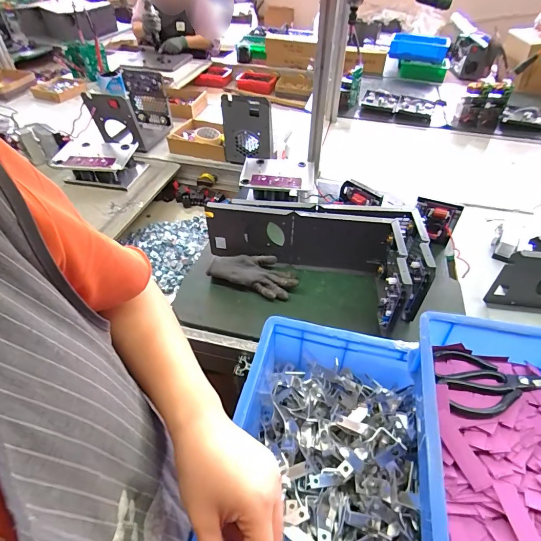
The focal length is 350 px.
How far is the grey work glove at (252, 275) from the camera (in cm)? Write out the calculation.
Endpoints: (215, 256), (296, 287)
True size ≈ 18.7 cm
Apparent size = √((296 − 215)² + (287 − 256)²) = 87 px
Depth = focal length × true size / apparent size = 350 × 18.7 / 87 = 75.2 cm
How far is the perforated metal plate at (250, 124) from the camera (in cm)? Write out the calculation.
Endpoints: (241, 95), (241, 164)
True size ≈ 20.8 cm
Apparent size = 164 − 95 = 69 px
Depth = focal length × true size / apparent size = 350 × 20.8 / 69 = 105.5 cm
